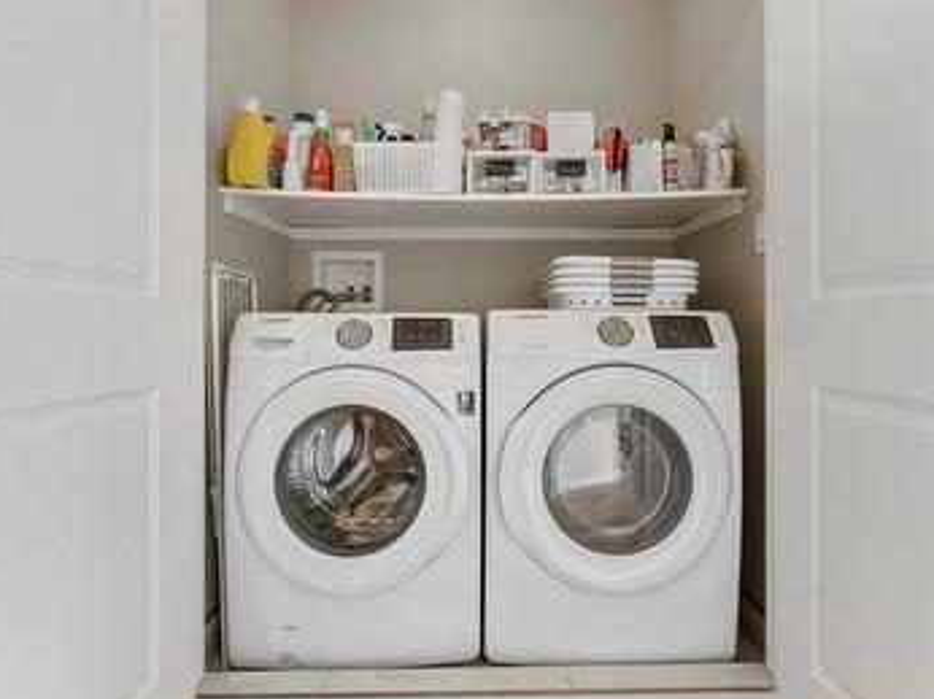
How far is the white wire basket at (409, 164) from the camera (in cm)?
209.4
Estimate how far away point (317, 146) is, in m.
2.053
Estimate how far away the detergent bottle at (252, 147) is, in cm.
188.0
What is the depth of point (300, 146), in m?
2.037
